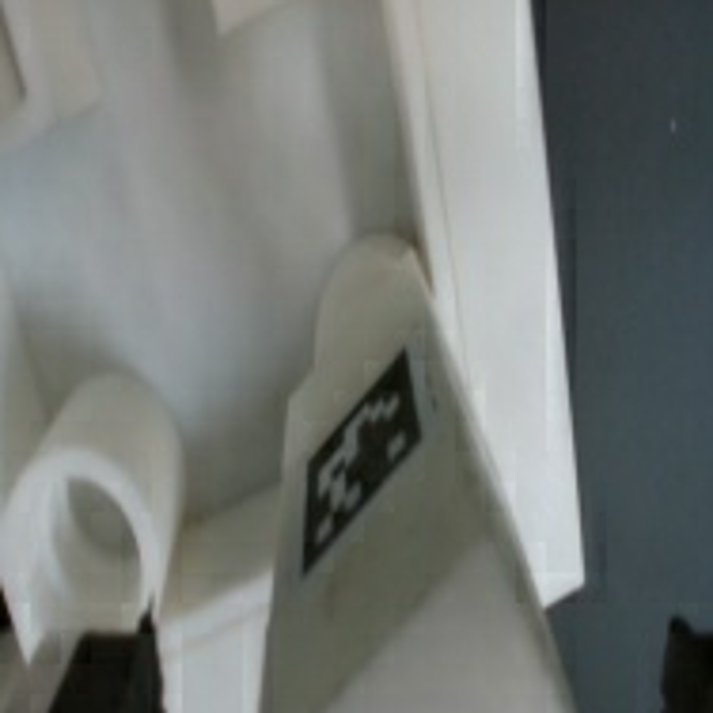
### Find the depth of the surface at [494, 24]. Measure in inches.
4.4 in.

### Find the depth of the surface at [259, 274]. Measure in inches.
5.7 in.

### Find the depth of the surface at [430, 51]. Measure in inches.
4.4 in.

### Find the depth of the surface at [89, 183]. Measure in inches.
5.5 in.

